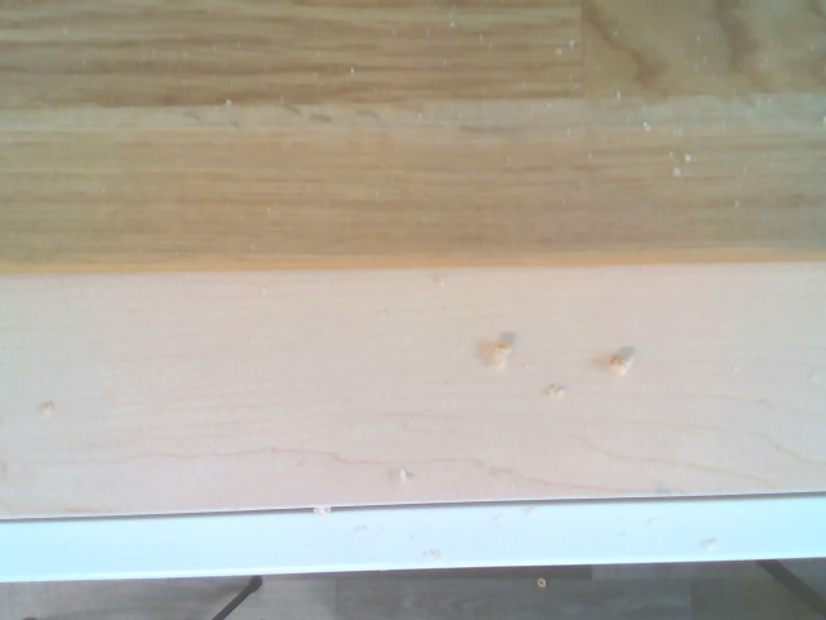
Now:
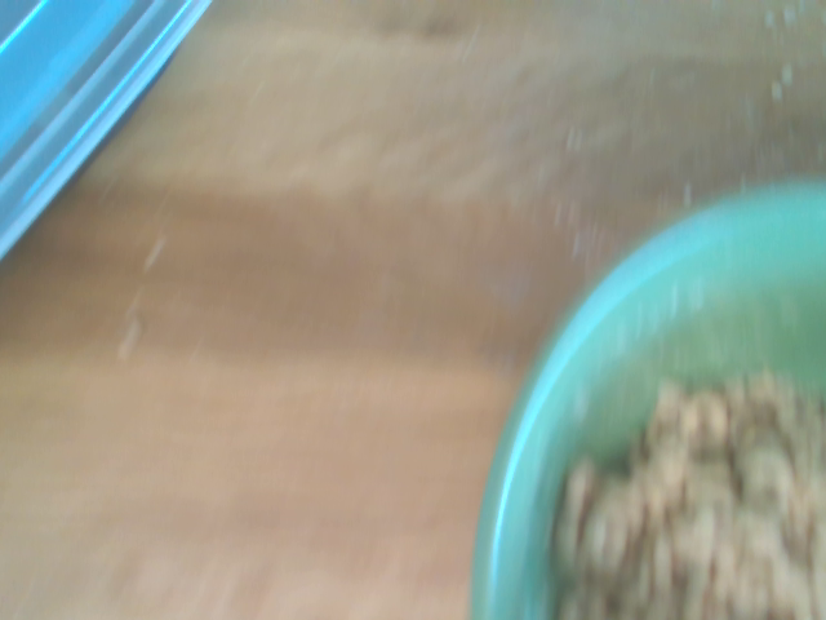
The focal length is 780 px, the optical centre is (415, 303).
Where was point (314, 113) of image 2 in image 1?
out of view
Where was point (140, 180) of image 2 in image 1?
out of view
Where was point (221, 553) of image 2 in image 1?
out of view
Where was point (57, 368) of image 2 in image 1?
out of view
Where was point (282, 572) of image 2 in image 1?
out of view
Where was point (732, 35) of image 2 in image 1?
out of view
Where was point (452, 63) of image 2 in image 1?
out of view
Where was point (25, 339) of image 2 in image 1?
out of view
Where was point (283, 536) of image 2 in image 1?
out of view
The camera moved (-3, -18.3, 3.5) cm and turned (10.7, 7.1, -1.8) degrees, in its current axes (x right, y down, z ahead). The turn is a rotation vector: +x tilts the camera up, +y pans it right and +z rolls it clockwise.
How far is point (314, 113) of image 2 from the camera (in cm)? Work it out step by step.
Same point in image 1: out of view, so can't triangulate
Estimated depth: about 23.6 cm
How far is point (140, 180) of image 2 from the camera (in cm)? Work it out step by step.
Same point in image 1: out of view, so can't triangulate
Estimated depth: about 22.5 cm
